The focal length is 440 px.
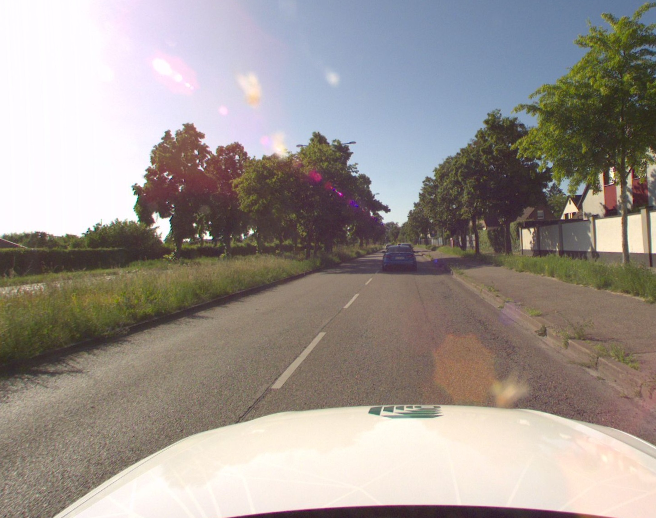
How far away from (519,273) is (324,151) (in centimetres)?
2091

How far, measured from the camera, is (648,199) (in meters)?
20.1

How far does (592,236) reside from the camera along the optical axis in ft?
61.8

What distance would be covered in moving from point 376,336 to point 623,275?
20.3 feet

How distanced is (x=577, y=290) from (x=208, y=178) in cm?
4306

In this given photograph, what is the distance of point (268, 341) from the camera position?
753 centimetres

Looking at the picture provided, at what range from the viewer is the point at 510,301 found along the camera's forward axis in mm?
9834

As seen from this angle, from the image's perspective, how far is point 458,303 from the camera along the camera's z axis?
1119cm

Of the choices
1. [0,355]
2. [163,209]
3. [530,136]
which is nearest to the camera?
[0,355]

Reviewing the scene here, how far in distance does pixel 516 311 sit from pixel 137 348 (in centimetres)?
698

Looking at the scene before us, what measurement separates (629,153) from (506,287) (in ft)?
16.4

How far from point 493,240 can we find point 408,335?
35.5 m

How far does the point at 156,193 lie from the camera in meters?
45.5

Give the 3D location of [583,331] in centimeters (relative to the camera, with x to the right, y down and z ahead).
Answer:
(367, 104, 588)

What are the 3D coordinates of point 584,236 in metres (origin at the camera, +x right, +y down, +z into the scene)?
(12.43, -1.03, 19.61)

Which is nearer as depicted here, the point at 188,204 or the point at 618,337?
the point at 618,337

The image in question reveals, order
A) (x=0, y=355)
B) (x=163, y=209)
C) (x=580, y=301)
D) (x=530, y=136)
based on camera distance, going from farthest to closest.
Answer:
(x=163, y=209)
(x=530, y=136)
(x=580, y=301)
(x=0, y=355)

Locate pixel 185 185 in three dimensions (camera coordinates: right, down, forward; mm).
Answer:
(-13288, -7082, 44832)

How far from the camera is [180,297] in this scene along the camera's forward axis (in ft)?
37.7

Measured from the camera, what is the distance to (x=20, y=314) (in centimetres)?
856

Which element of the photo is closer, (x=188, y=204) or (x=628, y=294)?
(x=628, y=294)

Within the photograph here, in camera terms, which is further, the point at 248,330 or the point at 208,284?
the point at 208,284

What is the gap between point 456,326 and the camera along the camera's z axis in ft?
26.6
